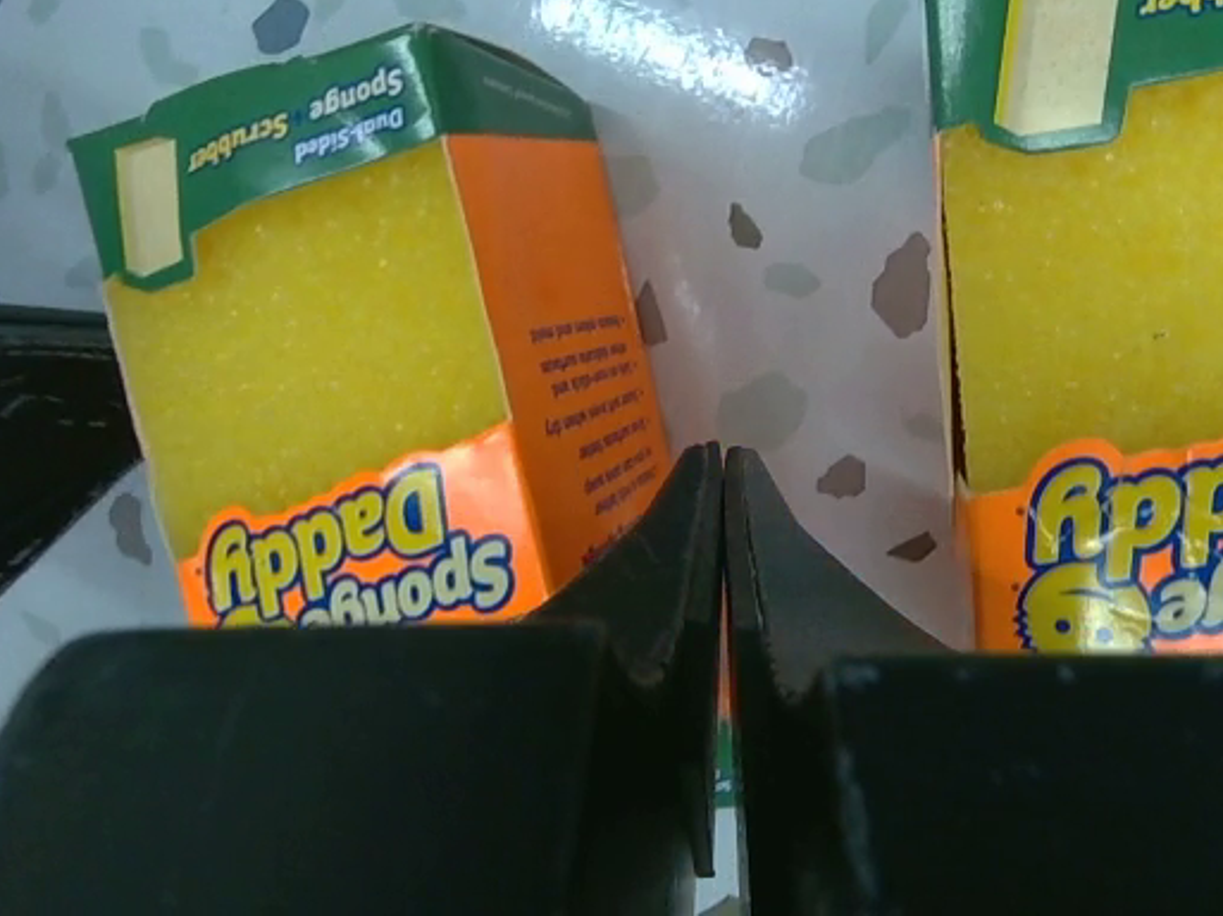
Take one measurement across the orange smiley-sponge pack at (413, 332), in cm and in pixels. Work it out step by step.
Physical size ~ 9.0 cm
Opposite edges: (132, 401), (625, 281)
Size in the image = sqrt((625 - 132)**2 + (401 - 281)**2) = 507 px
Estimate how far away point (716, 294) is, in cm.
20.0
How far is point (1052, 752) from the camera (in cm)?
3.1
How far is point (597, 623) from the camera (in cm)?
7.9
